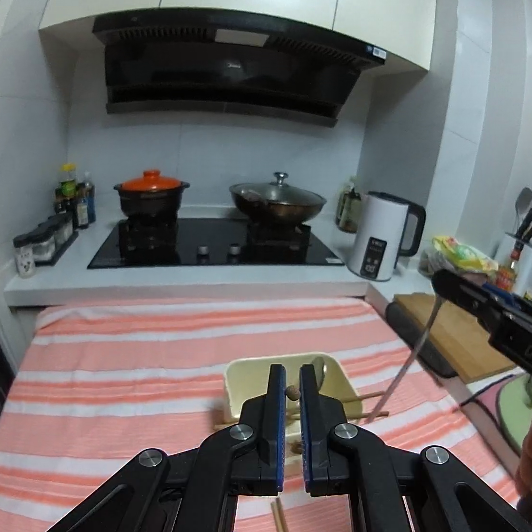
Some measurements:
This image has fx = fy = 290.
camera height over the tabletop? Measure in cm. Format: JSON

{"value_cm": 39.5}

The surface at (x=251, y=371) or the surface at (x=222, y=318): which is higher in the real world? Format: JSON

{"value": "surface at (x=251, y=371)"}

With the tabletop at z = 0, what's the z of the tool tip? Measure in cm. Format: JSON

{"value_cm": 29.8}

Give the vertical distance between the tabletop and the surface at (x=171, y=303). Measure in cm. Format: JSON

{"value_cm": 1.5}

